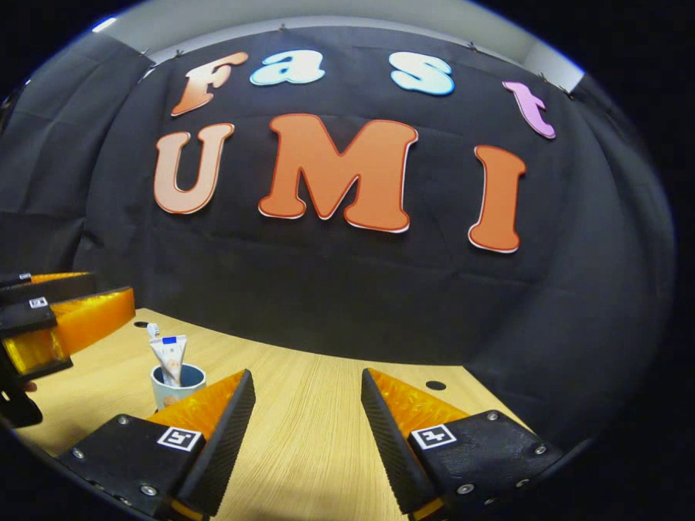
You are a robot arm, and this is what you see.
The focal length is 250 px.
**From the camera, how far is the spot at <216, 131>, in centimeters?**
Around 53 centimeters

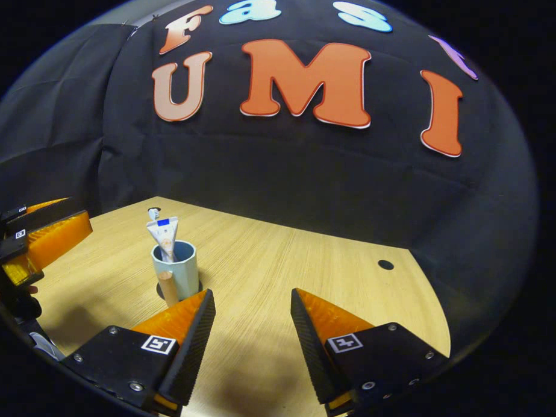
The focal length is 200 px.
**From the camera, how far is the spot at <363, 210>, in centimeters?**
Around 56 centimeters

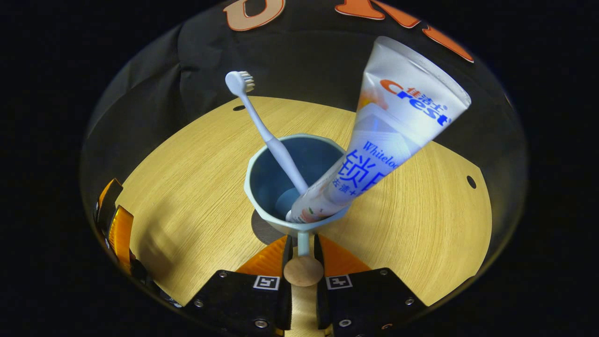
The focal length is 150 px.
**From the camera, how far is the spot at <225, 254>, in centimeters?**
Around 14 centimeters

